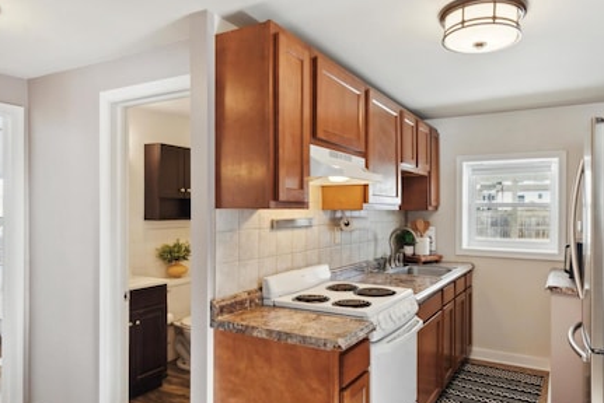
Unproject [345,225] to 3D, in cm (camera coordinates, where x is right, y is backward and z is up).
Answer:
(34, -324, -20)

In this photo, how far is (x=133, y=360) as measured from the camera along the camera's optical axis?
318 cm

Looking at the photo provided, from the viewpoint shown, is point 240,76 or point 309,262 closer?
point 240,76

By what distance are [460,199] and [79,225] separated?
3.29 meters

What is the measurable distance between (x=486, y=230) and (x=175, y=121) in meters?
3.30

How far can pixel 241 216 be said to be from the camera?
2.19 m

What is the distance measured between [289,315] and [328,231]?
1.13m

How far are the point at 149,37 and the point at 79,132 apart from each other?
852 mm

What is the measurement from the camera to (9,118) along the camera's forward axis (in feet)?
9.75

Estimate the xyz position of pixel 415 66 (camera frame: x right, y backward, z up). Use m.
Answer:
(0.74, -2.75, 0.86)

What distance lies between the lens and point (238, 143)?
6.41ft

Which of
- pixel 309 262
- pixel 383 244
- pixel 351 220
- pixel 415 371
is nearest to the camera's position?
pixel 415 371

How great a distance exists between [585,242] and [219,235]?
180 cm

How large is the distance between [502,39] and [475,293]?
2.79m

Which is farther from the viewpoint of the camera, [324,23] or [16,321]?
[16,321]

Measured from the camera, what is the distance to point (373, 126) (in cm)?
282

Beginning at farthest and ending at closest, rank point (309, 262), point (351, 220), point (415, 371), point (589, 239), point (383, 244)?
point (383, 244) > point (351, 220) > point (309, 262) > point (415, 371) > point (589, 239)

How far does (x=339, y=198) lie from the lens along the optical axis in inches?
112

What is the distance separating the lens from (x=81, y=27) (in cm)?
220

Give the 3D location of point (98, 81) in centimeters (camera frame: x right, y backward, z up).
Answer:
(-121, -266, 71)

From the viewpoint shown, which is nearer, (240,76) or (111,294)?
(240,76)

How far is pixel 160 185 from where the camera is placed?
3957 mm

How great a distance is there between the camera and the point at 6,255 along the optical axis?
2917mm
